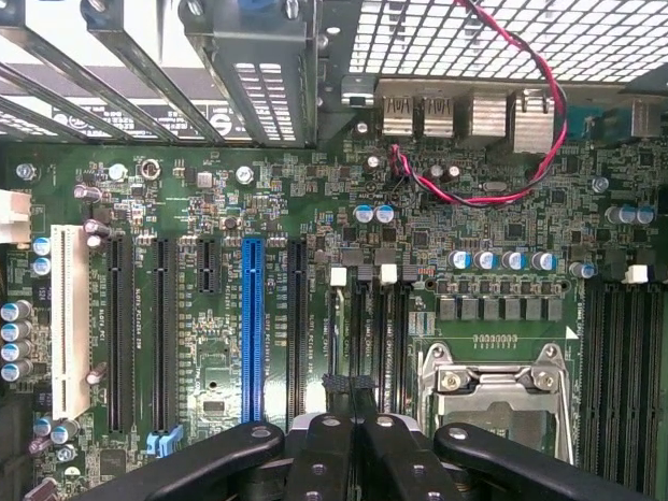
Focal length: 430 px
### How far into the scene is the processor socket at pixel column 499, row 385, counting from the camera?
approx. 7.8 in

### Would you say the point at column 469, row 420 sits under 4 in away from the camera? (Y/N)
N

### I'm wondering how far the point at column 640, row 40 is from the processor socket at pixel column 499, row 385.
approx. 5.7 in

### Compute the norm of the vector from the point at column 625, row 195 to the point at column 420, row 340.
approx. 4.9 in

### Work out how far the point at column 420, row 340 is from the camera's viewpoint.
approx. 8.0 in

